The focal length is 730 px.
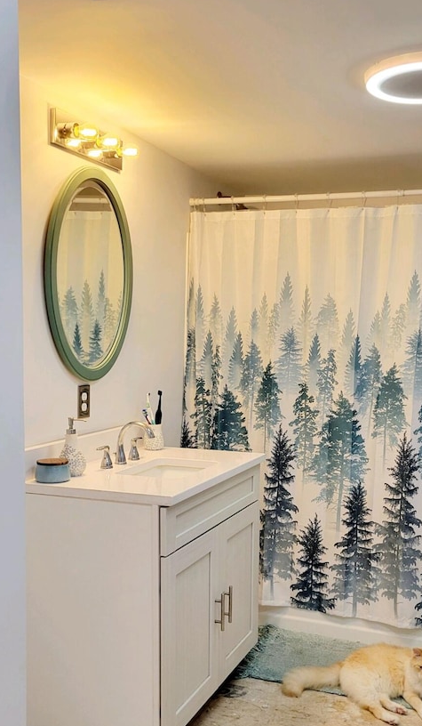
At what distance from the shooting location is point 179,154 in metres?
3.39

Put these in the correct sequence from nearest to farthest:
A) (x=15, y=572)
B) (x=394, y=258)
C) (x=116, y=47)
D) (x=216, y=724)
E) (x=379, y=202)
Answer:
(x=15, y=572)
(x=116, y=47)
(x=216, y=724)
(x=394, y=258)
(x=379, y=202)

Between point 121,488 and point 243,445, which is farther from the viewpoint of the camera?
point 243,445

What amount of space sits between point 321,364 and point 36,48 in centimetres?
182

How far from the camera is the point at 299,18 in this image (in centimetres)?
188

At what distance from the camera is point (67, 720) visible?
2345 millimetres

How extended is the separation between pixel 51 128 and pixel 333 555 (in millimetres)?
2170

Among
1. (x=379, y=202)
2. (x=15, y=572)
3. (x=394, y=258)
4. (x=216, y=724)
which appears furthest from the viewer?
(x=379, y=202)

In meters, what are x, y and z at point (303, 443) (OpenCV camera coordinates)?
(0.43, 0.37, 3.38)

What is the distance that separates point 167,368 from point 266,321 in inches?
20.3

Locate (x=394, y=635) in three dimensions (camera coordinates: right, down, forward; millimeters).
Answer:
(840, 1244, 3284)

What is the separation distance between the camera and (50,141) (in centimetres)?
252

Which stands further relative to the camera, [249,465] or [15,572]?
[249,465]

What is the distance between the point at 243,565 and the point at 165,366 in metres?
1.01

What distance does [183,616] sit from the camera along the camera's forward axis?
2.37 metres

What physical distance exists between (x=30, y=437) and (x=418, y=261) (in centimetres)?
181

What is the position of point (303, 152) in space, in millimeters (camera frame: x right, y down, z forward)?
(410, -930, 3287)

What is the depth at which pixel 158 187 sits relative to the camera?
10.9 feet

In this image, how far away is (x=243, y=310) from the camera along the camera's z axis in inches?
137

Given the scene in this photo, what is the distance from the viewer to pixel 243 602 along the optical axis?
2.93m

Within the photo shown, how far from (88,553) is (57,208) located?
1.16 metres

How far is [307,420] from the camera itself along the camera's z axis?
11.1ft

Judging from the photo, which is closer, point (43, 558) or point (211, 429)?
point (43, 558)
